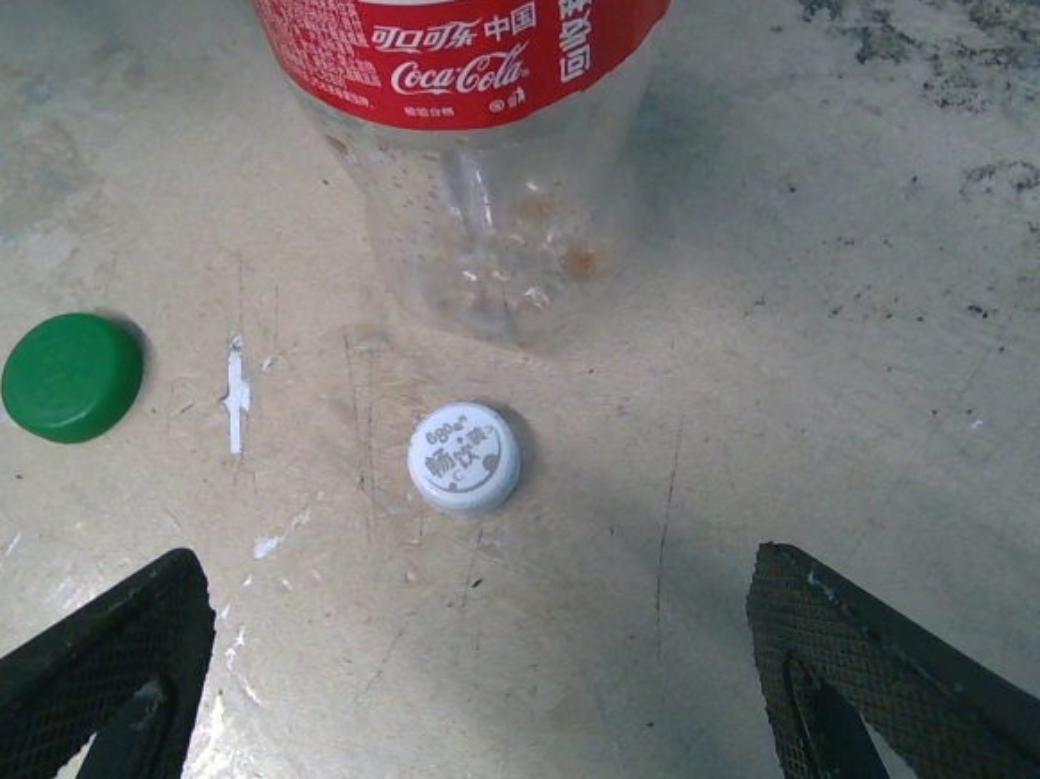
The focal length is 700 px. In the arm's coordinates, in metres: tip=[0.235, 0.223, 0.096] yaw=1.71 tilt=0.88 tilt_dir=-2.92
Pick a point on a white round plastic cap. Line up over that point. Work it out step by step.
White round plastic cap: pixel (465, 454)
Spot straight below the gripper: (516, 609)
Error right in the picture: about -0.012 m
Error up in the picture: about 0.039 m
Picture right, in the arm's axes = (cos(yaw), sin(yaw)) = (cos(1.71), sin(1.71)) = (-0.139, 0.990)
Picture up, in the arm's axes = (-sin(yaw), cos(yaw)) = (-0.990, -0.139)
Move = error right * picture right + error up * picture up = -0.012 * (-0.139, 0.990) + 0.039 * (-0.990, -0.139) = (-0.037, -0.017) m
New position = tip + move = (0.235, 0.223) + (-0.037, -0.017) = (0.198, 0.206) m
Length of the move = sqrt((-0.037)^2 + (-0.017)^2) = 0.041 m
Lined up already (within 0.02 m)? 0.041 >= 0.02, so no
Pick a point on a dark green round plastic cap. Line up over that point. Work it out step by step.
Dark green round plastic cap: pixel (70, 379)
Spot straight below the gripper: (516, 609)
Error right in the picture: about -0.132 m
Error up in the picture: about 0.065 m
Picture right, in the arm's axes = (cos(yaw), sin(yaw)) = (cos(1.71), sin(1.71)) = (-0.139, 0.990)
Picture up, in the arm's axes = (-sin(yaw), cos(yaw)) = (-0.990, -0.139)
Move = error right * picture right + error up * picture up = -0.132 * (-0.139, 0.990) + 0.065 * (-0.990, -0.139) = (-0.046, -0.140) m
New position = tip + move = (0.235, 0.223) + (-0.046, -0.140) = (0.189, 0.083) m
Length of the move = sqrt((-0.046)^2 + (-0.140)^2) = 0.147 m
Lined up already (within 0.02 m)? 0.147 >= 0.02, so no
